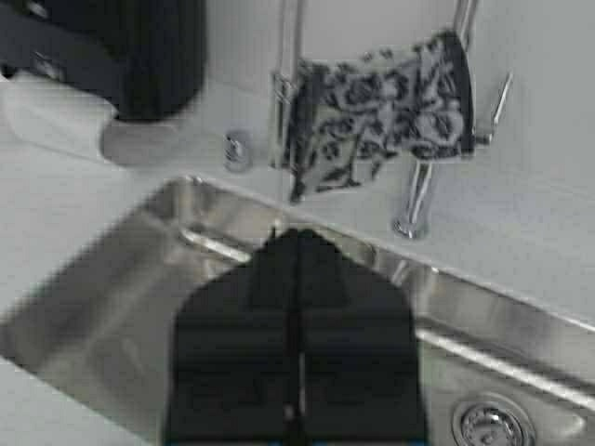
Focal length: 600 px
pixel (x=394, y=107) distance to camera (cm): 64.3
true distance the cloth @ (x=381, y=111) to pixel (x=384, y=230) (cm): 24.2
closer to camera (the cloth @ (x=381, y=111) vs pixel (x=135, y=144)): cloth @ (x=381, y=111)
pixel (x=21, y=171) camera depth (cm): 87.1
measured depth of pixel (x=386, y=152) (cm): 67.8
range to pixel (x=384, y=230) (cm): 84.0
measured depth of pixel (x=218, y=102) (cm): 94.2
estimated 3D distance, pixel (x=394, y=107) to pixel (x=179, y=155) (cm): 41.7
